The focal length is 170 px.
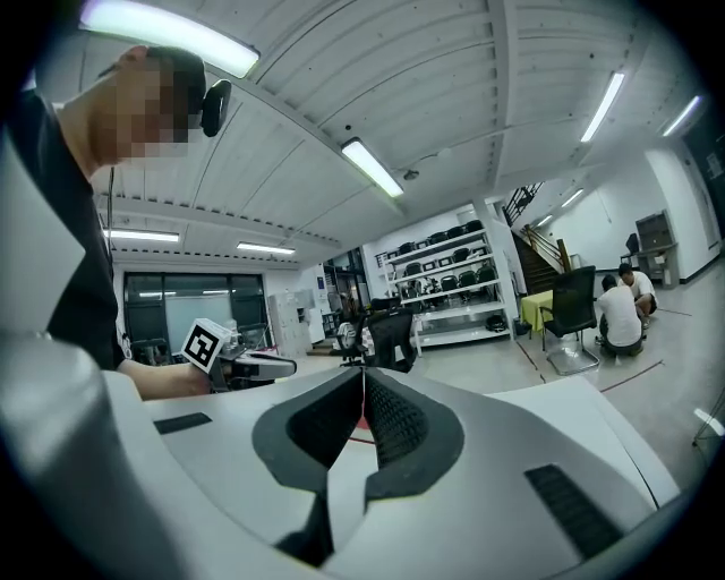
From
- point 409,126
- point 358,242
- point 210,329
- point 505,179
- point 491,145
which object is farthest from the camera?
point 358,242

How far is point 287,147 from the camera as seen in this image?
1.488 meters

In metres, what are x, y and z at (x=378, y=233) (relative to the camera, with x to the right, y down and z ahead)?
(0.377, -1.167, 3.946)

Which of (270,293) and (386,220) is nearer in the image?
(386,220)

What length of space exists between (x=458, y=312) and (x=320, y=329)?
3.855m

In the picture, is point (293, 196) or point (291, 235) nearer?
point (293, 196)

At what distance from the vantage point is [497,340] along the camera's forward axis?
2.368 m

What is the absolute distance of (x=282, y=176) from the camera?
6.174ft

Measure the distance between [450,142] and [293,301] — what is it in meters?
4.913

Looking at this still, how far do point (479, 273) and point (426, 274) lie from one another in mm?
908

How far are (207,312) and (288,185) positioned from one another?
368.0 centimetres

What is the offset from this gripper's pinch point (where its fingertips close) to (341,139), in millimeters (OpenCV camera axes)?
(-228, -1637, 1458)

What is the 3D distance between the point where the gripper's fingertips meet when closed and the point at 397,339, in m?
1.730

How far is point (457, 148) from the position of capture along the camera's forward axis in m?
1.854

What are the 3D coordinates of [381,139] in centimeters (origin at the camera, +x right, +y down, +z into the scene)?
(21.3, -167.0, 165.1)

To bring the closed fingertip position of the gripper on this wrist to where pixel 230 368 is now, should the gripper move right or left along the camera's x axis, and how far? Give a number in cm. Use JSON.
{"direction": "left", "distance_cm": 20.2}

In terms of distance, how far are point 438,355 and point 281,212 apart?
141.17 inches

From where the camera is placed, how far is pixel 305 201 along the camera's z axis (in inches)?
100.01

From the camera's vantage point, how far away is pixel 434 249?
2.991 m

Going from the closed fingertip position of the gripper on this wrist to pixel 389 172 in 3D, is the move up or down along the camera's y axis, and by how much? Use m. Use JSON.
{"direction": "up", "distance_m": 1.348}

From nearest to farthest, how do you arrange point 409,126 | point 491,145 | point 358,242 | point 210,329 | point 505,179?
point 210,329 → point 409,126 → point 491,145 → point 505,179 → point 358,242

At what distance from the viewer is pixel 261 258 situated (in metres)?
4.391

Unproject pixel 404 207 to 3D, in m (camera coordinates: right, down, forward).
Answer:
(0.879, -1.579, 3.368)

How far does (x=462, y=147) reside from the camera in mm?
1832

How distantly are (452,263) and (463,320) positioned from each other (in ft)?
5.379

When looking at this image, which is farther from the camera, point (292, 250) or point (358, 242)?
point (358, 242)

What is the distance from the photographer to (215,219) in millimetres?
2071
